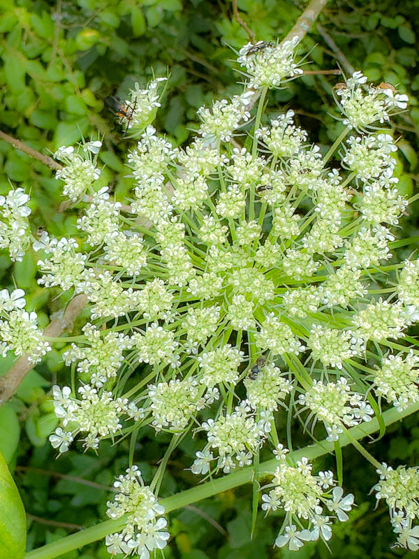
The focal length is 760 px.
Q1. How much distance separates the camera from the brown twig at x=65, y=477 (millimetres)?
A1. 177mm

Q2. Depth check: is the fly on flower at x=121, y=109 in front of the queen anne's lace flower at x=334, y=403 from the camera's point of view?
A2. nope

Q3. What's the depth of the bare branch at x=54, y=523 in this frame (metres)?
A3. 0.175m

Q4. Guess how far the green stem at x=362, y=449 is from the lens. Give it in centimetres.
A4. 15.2cm

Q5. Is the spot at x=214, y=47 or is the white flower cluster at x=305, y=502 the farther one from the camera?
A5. the spot at x=214, y=47

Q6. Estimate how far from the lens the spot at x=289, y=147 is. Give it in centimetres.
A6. 15.2cm

